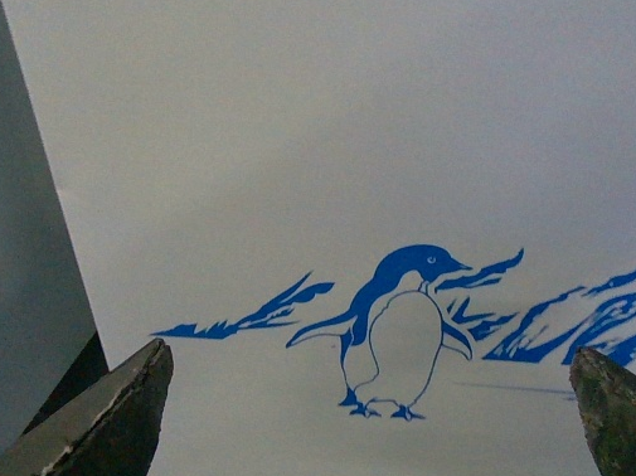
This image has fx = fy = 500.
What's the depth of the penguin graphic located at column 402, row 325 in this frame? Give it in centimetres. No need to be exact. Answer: 25 centimetres
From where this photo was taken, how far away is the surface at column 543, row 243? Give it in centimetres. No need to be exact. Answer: 22 centimetres
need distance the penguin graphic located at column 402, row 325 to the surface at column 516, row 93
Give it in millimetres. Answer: 117 millimetres
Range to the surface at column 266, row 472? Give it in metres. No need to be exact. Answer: 0.30 metres
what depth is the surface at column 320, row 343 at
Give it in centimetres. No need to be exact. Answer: 25 centimetres
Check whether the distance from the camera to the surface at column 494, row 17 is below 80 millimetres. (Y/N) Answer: N
